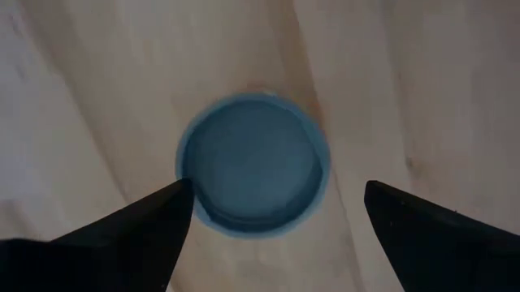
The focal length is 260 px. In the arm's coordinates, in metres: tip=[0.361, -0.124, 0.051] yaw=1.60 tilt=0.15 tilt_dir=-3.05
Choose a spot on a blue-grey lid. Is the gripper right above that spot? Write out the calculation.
Blue-grey lid: pixel (246, 187)
Spot straight below the gripper: (278, 158)
Offset right in the image ≈ -0.019 m
Offset up in the image ≈ -0.012 m
Image right, in the arm's axes = (cos(yaw), sin(yaw)) = (cos(1.60), sin(1.60)) = (-0.029, 1.000)
Image up, in the arm's axes = (-sin(yaw), cos(yaw)) = (-1.000, -0.029)
Move = offset right * image right + offset up * image up = -0.019 * (-0.029, 1.000) + (-0.012) * (-1.000, -0.029) = (0.013, -0.019) m
Target = tip + move = (0.361, -0.124) + (0.013, -0.019) = (0.374, -0.143) m
Length of the move = sqrt(0.013^2 + (-0.019)^2) = 0.023 m
Lined up (within 0.02 m)? 0.023 >= 0.02, so no
